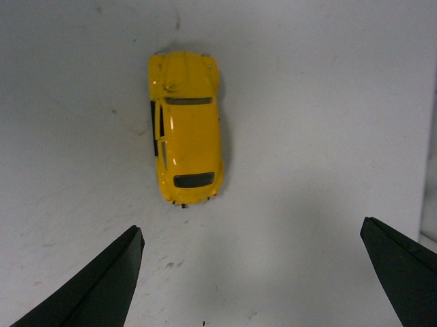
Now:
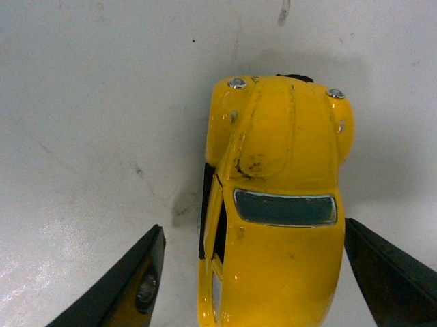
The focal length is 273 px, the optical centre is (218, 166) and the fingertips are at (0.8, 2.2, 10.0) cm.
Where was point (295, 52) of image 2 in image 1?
[187, 42]
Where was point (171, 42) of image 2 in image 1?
[123, 42]
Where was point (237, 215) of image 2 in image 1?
[166, 104]
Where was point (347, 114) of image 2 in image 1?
[212, 62]
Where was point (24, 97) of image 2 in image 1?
[46, 75]
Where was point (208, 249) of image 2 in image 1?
[158, 136]
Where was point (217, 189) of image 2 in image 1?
[157, 105]
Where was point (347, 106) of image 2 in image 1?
[212, 59]
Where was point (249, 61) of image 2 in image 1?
[165, 48]
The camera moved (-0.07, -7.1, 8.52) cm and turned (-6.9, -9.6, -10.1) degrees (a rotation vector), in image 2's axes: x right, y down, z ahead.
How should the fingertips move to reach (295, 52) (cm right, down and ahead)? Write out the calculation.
Same point in image 1: (187, 42)
Lens distortion: small
With the camera's turn undone = (187, 42) rotated by (6.9, 9.6, 10.1) degrees = (259, 0)
Shift in y = 0 - 52 = -52 px
Pixels from centre = 0 - 166 = -166 px
Depth = (focal length · move down - pixels from centre · move ahead) / shift = (273 · (-7.1) - (-166) · 8.52) / (-52) = (-1938.3 - (-1414.32)) / (-52) = -523.98 / (-52) = 10.1 cm
Right of the camera = (x - centre x) · depth / focal length = (295 - 218) · 10.1 / 273 = 2.8 cm
Down from the camera = (y - centre y) · depth / focal length = (52 - 166) · 10.1 / 273 = -4.2 cm
Offset = (right, down, depth) - fingertips = (2.8, -4.2, 10.1) - (0.8, 2.2, 10.0) = (2.0, -6.4, 0.1) cm
Would the fingertips close on that exact spot? no
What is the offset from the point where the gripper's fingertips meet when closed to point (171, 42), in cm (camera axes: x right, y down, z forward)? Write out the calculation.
Same point in image 1: (123, 42)
Lens distortion: small
With the camera's turn undone = (123, 42) rotated by (6.9, 9.6, 10.1) degrees = (194, -6)
Shift in y = -6 - 42 = -48 px
Pixels from centre = -6 - 166 = -172 px
Depth = (focal length · move down - pixels from centre · move ahead) / shift = (273 · (-7.1) - (-172) · 8.52) / (-48) = (-1938.3 - (-1465.44)) / (-48) = -472.86 / (-48) = 9.9 cm
Right of the camera = (x - centre x) · depth / focal length = (171 - 218) · 9.9 / 273 = -1.7 cm
Down from the camera = (y - centre y) · depth / focal length = (42 - 166) · 9.9 / 273 = -4.5 cm
Offset = (right, down, depth) - fingertips = (-1.7, -4.5, 9.9) - (0.8, 2.2, 10.0) = (-2.5, -6.7, -0.1) cm
Would the fingertips close on that exact spot? no
